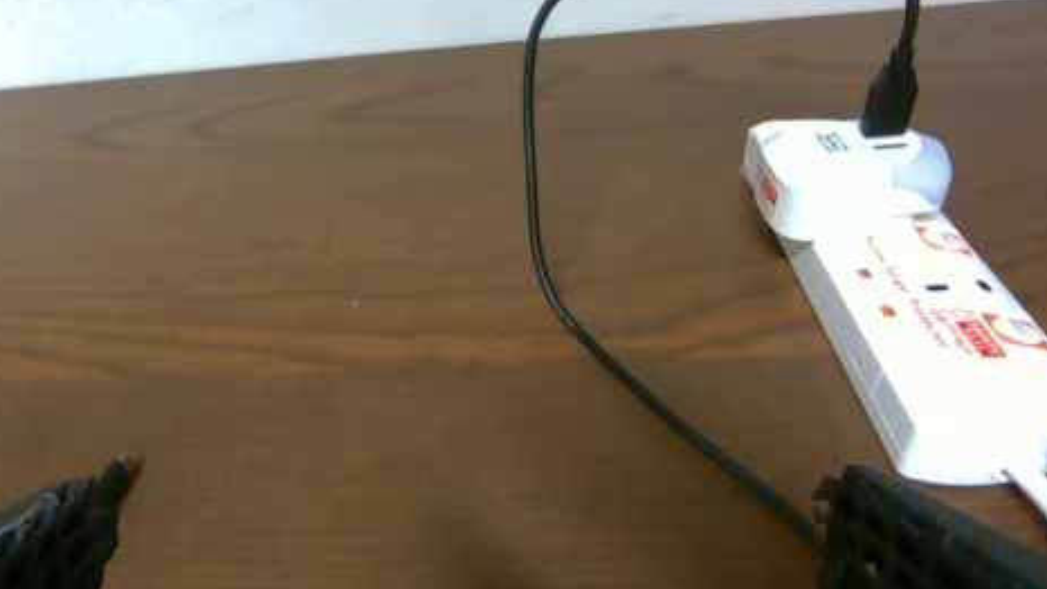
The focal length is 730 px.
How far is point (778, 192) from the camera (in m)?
0.301
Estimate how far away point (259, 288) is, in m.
0.365
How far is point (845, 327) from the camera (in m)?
0.274
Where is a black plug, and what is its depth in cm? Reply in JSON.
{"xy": [893, 88], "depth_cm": 28.6}
